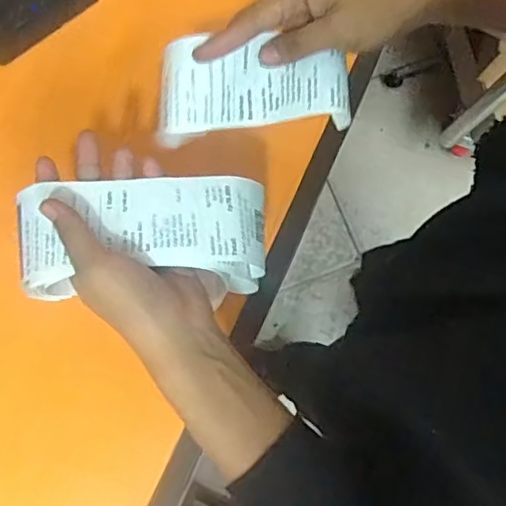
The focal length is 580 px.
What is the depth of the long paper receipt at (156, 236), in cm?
33.5
